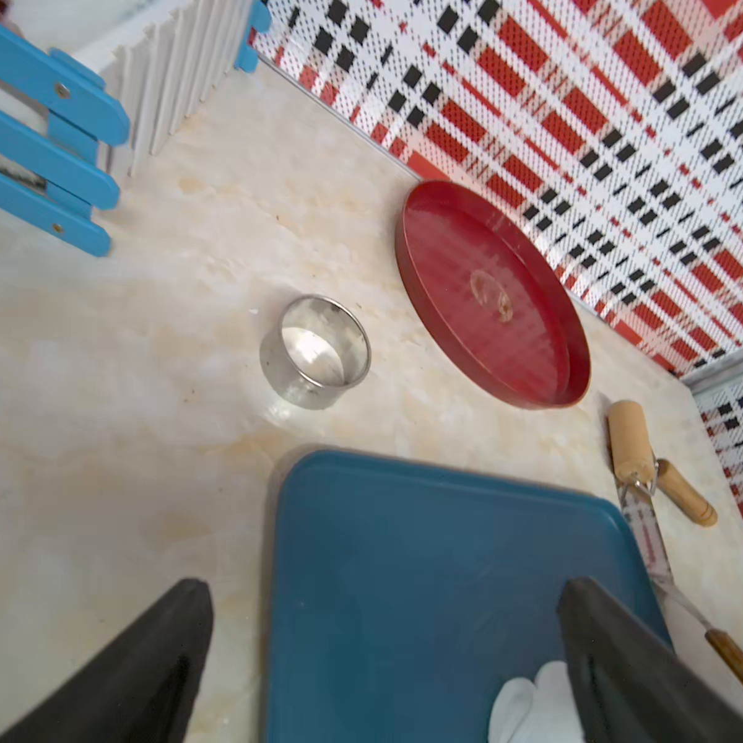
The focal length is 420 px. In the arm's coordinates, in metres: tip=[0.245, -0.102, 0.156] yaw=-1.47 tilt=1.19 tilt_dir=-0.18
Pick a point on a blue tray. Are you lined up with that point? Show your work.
Blue tray: at (426, 561)
Going straight down, the gripper lands at: (205, 649)
Error right in the picture: about 0.130 m
Error up in the picture: about 0.051 m
Picture right, in the arm's axes = (cos(yaw), sin(yaw)) = (cos(-1.47), sin(-1.47)) = (0.101, -0.995)
Picture up, in the arm's axes = (-sin(yaw), cos(yaw)) = (0.995, 0.101)
Move = error right * picture right + error up * picture up = 0.130 * (0.101, -0.995) + 0.051 * (0.995, 0.101) = (0.064, -0.124) m
Goal = tip + move = (0.245, -0.102) + (0.064, -0.124) = (0.309, -0.226) m
Distance to move = sqrt(0.064^2 + (-0.124)^2) = 0.140 m
Lined up (within 0.02 m)? 0.140 >= 0.02, so no
